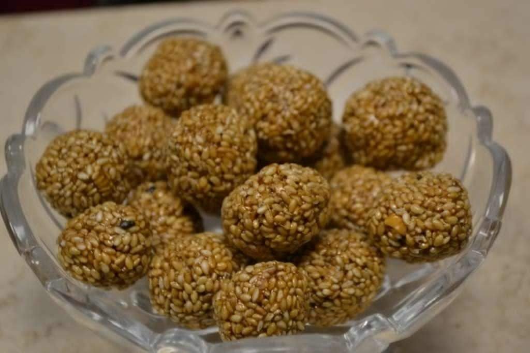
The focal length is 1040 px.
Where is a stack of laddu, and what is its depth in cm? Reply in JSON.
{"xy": [255, 190], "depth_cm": 31.5}
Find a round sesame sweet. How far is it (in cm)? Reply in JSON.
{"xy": [210, 155], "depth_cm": 32.6}
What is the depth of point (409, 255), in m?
0.322
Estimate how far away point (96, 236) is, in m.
0.317
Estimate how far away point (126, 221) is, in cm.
32.0
